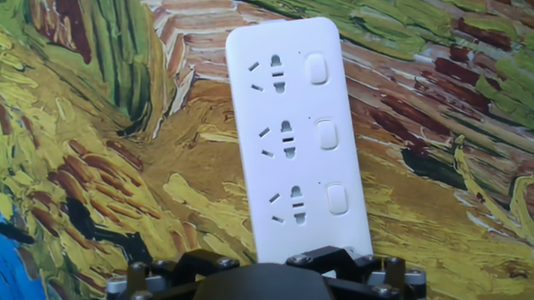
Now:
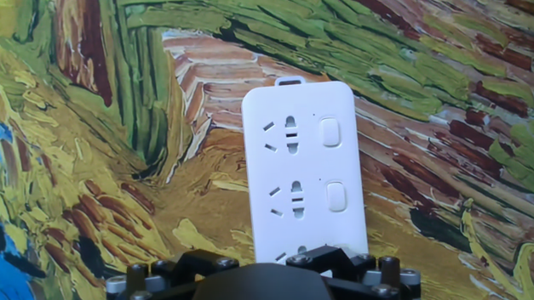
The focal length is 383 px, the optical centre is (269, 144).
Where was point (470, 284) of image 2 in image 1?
[468, 221]
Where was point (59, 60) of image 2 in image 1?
[34, 20]
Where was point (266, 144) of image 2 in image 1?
[252, 85]
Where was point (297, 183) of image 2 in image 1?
[286, 122]
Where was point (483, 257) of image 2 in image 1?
[479, 194]
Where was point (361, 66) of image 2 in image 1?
[342, 9]
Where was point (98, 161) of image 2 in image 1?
[81, 119]
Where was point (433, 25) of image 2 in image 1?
out of view
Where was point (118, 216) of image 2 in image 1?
[106, 174]
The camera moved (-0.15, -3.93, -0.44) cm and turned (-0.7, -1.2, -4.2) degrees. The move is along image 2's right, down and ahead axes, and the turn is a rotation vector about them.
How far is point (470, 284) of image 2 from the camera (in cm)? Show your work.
In image 1: (468, 221)
Lens distortion: small
With the camera's turn undone = (468, 221) rotated by (0.7, 1.2, 4.2) degrees = (472, 232)
Disparity in y = 232 − 284 = -52 px
Pixels from centre = 232 − 144 = 88 px
Depth = (focal length × move down − pixels from centre × move ahead) / disparity = (383 × (-3.93) − 88 × (-0.44)) / (-52) = (-1505.19 − (-38.72)) / (-52) = -1466.47 / (-52) = 28.2 cm
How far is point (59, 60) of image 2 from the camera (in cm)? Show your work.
In image 1: (34, 20)
Lens distortion: small
With the camera's turn undone = (34, 20) rotated by (0.7, 1.2, 4.2) degrees = (54, 0)
Disparity in y = 0 − 60 = -60 px
Pixels from centre = 0 − 144 = -144 px
Depth = (focal length × move down − pixels from centre × move ahead) / disparity = (383 × (-3.93) − (-144) × (-0.44)) / (-60) = (-1505.19 − 63.36) / (-60) = -1568.55 / (-60) = 26.1 cm
